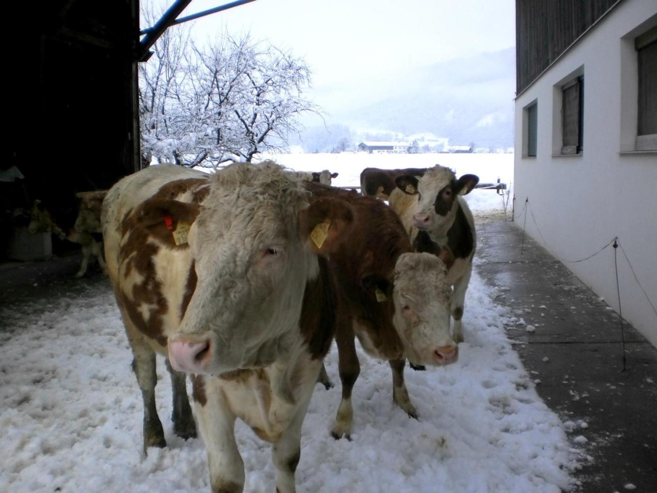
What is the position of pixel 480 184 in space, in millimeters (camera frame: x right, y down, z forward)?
(6129, -2486, 22562)

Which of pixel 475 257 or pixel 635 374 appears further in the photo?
pixel 475 257

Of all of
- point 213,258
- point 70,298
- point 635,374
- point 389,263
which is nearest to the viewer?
point 213,258

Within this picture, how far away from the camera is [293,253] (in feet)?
7.30

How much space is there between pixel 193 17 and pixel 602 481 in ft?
29.4

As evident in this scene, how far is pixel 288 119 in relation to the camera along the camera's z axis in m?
23.0

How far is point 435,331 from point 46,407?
3043 mm

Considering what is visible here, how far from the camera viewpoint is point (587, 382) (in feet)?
15.2

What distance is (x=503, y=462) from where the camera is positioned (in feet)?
11.4

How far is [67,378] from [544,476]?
3863mm

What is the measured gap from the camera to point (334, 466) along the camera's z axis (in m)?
3.46

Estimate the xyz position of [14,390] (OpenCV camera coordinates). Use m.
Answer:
(-2.56, 1.17, 4.54)

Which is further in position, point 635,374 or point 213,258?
point 635,374

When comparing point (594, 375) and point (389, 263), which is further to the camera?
point (594, 375)

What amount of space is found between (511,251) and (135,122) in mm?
7583

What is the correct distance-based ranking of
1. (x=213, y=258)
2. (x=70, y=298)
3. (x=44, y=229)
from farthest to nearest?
1. (x=44, y=229)
2. (x=70, y=298)
3. (x=213, y=258)

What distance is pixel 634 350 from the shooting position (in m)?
5.16

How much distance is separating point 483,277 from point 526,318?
212cm

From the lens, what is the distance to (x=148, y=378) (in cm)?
379

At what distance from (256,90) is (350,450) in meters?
20.9

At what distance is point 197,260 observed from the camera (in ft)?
6.94

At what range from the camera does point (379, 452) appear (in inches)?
141

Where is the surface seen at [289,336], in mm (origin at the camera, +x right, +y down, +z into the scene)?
(-170, 397, 2463)
